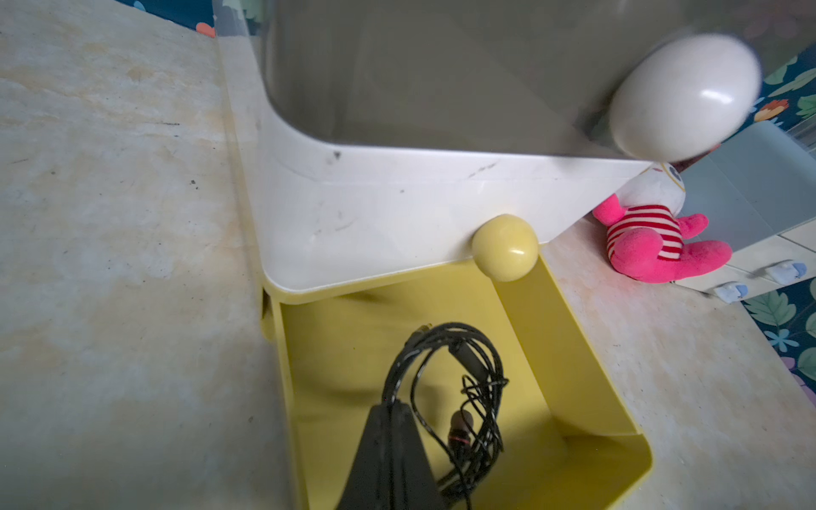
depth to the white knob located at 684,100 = 6.8 centimetres
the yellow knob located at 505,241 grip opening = 2.8 centimetres
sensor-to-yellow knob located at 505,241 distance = 12.0 centimetres
